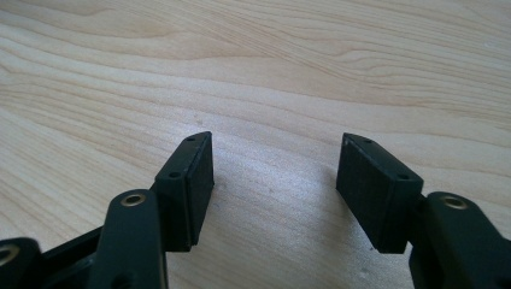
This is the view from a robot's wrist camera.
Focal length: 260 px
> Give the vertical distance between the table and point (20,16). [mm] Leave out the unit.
0
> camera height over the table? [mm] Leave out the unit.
104
